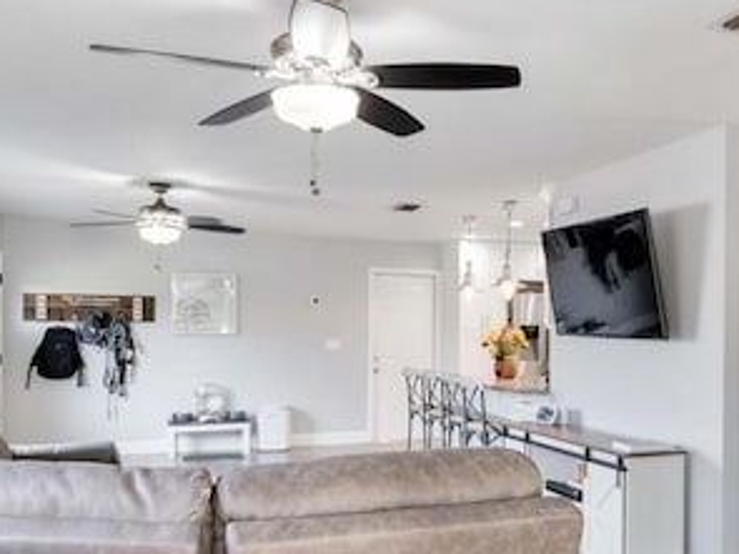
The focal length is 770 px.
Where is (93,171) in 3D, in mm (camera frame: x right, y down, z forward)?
(-1818, -684, 5586)

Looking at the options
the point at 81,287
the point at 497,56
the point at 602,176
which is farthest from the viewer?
the point at 81,287

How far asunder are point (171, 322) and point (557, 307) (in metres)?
4.68

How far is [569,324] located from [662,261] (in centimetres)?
89

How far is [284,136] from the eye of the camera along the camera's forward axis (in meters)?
4.47

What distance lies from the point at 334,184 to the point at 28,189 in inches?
94.8

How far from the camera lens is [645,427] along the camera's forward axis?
4.35m

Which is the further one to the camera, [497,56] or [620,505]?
[620,505]

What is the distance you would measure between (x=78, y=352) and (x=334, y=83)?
648cm

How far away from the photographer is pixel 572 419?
5.05 metres

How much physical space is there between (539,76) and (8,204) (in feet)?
18.2

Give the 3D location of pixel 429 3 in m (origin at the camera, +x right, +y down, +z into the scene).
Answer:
(0.21, -0.88, 2.59)

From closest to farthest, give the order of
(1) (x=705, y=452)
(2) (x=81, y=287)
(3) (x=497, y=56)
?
1. (3) (x=497, y=56)
2. (1) (x=705, y=452)
3. (2) (x=81, y=287)

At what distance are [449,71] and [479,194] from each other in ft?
12.1

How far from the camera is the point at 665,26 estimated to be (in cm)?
269

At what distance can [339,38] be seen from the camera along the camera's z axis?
2402 millimetres

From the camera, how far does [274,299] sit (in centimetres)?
868

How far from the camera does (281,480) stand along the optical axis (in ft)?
5.67

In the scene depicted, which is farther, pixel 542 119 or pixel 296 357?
pixel 296 357

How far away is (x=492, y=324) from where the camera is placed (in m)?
9.15

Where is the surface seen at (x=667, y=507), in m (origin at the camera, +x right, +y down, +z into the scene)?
(1.59, 1.23, 3.86)

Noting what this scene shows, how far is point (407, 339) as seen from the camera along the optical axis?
29.8 ft

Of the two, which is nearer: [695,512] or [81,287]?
[695,512]
